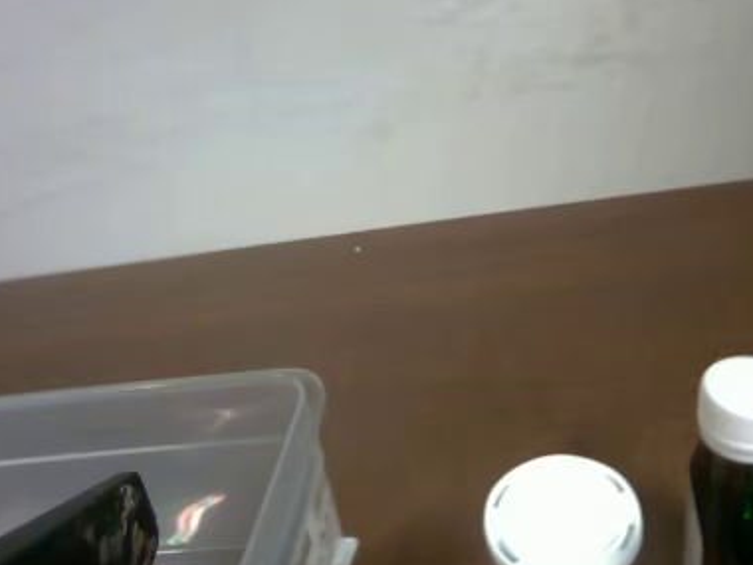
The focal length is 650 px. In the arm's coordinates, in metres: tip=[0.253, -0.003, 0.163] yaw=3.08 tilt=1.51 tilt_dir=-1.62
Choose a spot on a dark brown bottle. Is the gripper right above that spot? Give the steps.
Dark brown bottle: at (742, 510)
Spot straight below the gripper: below the picture
Gap right in the picture ≈ 0.076 m
Gap up in the picture ≈ 0.079 m
Picture right, in the arm's axes = (cos(yaw), sin(yaw)) = (cos(3.08), sin(3.08)) = (-0.998, 0.062)
Picture up, in the arm's axes = (-sin(yaw), cos(yaw)) = (-0.062, -0.998)
Move = gap right * picture right + gap up * picture up = 0.076 * (-0.998, 0.062) + 0.079 * (-0.062, -0.998) = (-0.081, -0.074) m
Target = tip + move = (0.253, -0.003) + (-0.081, -0.074) = (0.172, -0.077) m
Distance to move = sqrt((-0.081)^2 + (-0.074)^2) = 0.110 m
Lined up (within 0.02 m)? 0.110 >= 0.02, so no
